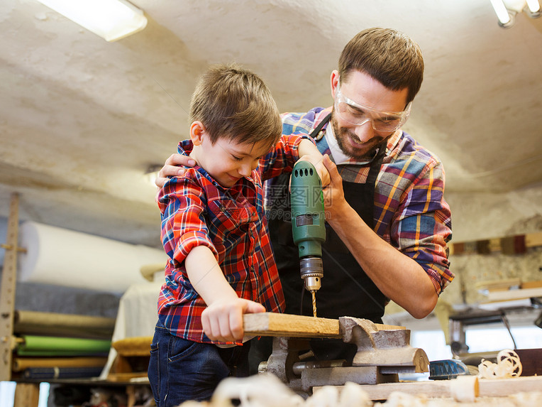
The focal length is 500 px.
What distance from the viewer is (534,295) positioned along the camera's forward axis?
149 inches

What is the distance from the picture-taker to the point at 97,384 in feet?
15.1

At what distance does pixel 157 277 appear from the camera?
5536mm

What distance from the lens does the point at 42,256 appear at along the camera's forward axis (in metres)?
4.90

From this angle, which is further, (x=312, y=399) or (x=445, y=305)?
(x=445, y=305)

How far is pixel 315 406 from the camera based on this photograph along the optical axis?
73 centimetres

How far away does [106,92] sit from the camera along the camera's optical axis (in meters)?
3.33

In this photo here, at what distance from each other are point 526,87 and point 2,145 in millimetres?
4018

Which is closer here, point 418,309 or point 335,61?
point 418,309

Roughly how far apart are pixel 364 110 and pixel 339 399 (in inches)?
39.5

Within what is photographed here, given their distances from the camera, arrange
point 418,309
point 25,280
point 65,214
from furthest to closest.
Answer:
point 65,214, point 25,280, point 418,309

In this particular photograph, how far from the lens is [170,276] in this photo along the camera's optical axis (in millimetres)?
1358

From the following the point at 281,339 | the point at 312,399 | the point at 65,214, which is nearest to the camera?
the point at 312,399

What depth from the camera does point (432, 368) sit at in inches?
50.5

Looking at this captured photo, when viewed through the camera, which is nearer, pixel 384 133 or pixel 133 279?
pixel 384 133

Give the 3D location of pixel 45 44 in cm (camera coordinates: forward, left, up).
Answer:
(278, 124, 87)

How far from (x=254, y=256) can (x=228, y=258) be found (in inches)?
4.2

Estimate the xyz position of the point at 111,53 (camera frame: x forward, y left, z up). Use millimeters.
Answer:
(2883, 913, 855)

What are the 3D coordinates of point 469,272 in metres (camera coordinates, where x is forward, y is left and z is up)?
(5.66, -2.25, -0.78)

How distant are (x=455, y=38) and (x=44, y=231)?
13.5 feet

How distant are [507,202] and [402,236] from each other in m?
4.62

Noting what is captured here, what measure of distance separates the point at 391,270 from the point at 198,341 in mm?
616

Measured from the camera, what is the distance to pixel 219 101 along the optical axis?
4.54ft
